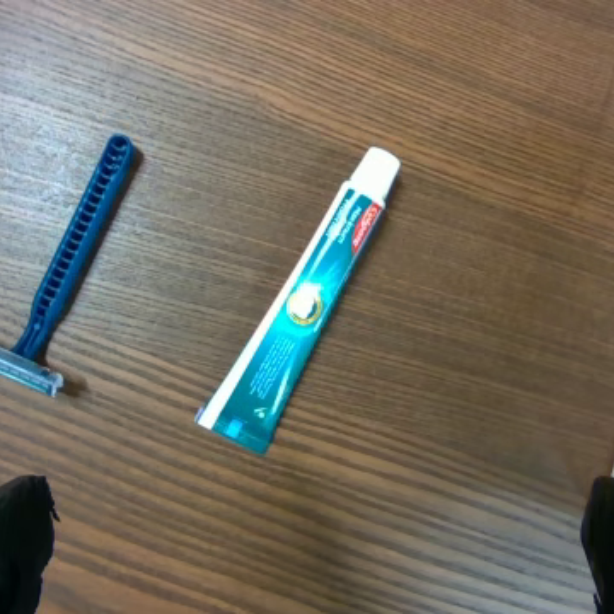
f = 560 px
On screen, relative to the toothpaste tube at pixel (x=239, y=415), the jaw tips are lower.
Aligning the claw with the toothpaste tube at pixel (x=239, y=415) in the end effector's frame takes 36 millimetres to the left and 78 millimetres down.
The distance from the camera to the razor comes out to 224 millimetres.
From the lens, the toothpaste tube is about 245 millimetres away.
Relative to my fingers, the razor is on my left.
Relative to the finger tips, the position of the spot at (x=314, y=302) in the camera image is higher.
